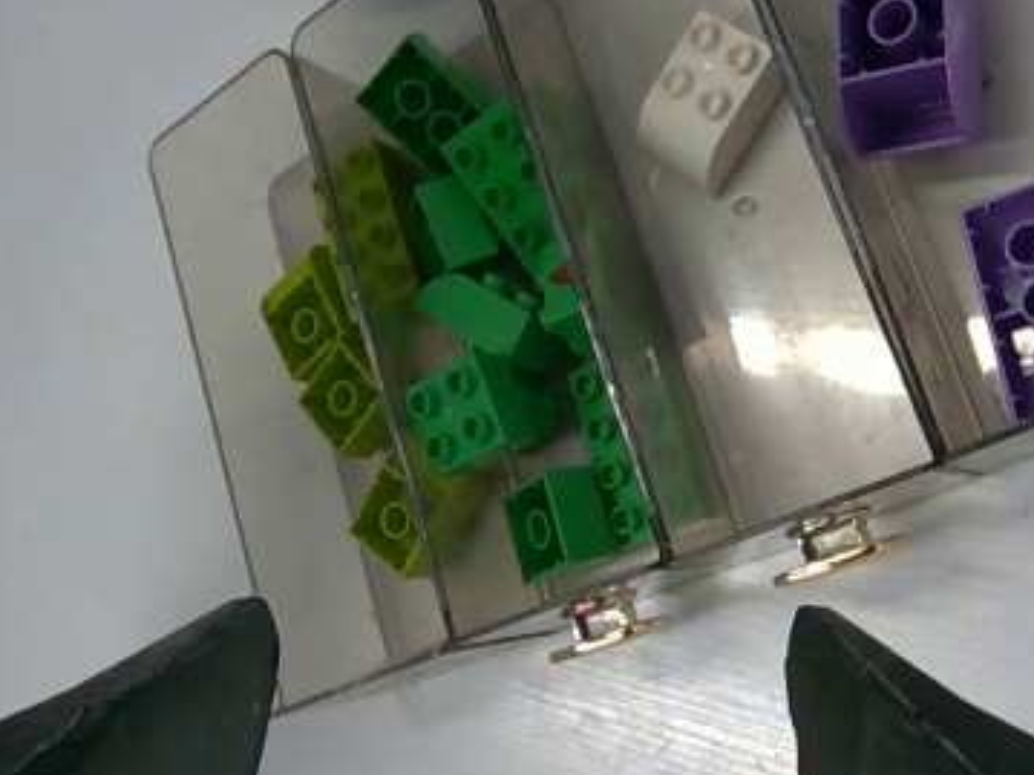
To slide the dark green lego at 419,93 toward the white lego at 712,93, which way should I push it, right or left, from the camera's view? Right
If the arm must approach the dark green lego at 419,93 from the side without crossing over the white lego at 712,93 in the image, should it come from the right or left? Left
